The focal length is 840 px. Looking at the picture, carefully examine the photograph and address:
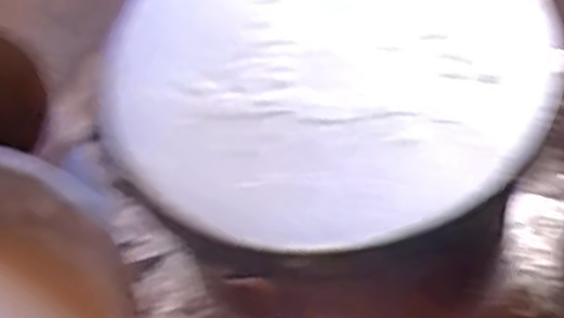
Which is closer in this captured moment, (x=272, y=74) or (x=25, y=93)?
(x=272, y=74)

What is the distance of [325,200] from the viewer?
2.131ft

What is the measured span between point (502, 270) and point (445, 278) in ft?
0.404

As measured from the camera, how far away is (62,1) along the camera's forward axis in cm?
169.5

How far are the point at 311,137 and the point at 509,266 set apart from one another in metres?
0.406

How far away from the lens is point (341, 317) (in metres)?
0.826

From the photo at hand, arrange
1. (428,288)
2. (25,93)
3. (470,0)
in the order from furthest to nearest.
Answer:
(25,93) → (428,288) → (470,0)

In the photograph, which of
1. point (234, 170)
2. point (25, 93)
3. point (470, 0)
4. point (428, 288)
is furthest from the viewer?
point (25, 93)

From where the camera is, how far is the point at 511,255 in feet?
3.250

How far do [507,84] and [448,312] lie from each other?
1.004 feet

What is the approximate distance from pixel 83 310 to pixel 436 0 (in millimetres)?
451

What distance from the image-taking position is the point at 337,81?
703mm

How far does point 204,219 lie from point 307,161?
92 millimetres

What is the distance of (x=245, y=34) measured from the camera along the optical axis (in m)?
0.727

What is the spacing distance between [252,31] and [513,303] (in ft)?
1.496

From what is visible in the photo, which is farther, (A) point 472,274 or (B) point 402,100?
(A) point 472,274

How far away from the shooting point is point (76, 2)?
1.730 metres

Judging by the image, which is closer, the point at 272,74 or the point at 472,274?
the point at 272,74

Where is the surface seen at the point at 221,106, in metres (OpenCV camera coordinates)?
(-0.048, -0.043, 0.696)

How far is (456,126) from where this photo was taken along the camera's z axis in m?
0.656

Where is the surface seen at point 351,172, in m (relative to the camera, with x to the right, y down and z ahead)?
(0.055, 0.011, 0.655)

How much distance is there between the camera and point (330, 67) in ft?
2.335

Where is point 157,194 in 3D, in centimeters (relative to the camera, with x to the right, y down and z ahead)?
(-9.5, 2.7, 66.3)
